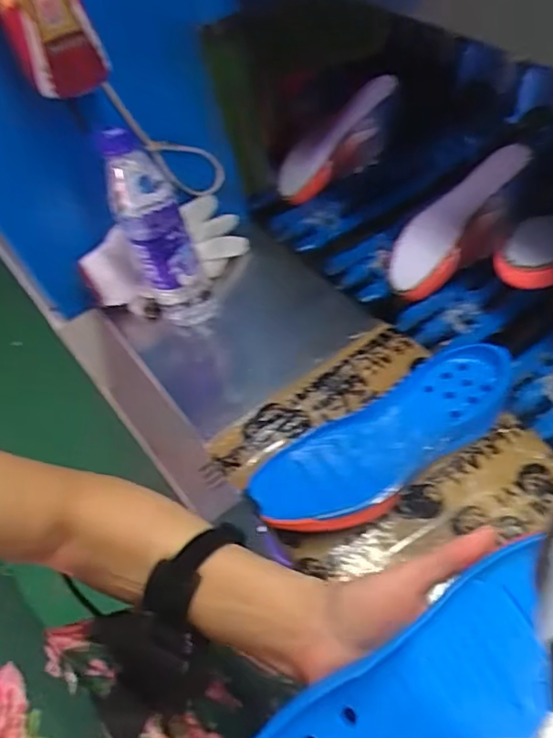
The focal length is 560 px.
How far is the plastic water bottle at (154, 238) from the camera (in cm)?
60.5
